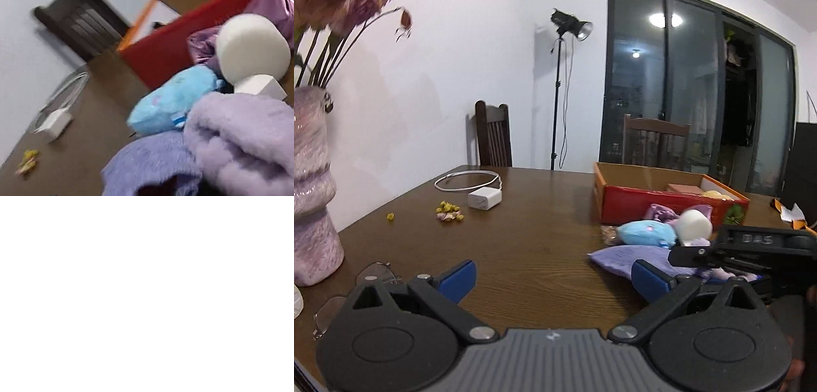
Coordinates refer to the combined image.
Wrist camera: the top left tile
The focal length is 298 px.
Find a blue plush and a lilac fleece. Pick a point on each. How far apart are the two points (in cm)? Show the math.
Blue plush: pixel (172, 103), depth ≈ 24.5 cm
Lilac fleece: pixel (268, 155), depth ≈ 12.7 cm
Gap across the image ≈ 4.6 cm
Depth gap = 24.5 - 12.7 = 11.8 cm
Total distance = √(gap across the image² + depth gap²) = √(4.6² + 11.8²) = 12.7 cm
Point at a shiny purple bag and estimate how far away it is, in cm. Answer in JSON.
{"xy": [280, 15], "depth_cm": 22.1}
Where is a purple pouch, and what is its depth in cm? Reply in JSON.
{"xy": [144, 194], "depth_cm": 15.6}
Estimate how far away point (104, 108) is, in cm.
46.0
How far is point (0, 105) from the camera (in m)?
0.711
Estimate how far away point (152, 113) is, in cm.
25.2
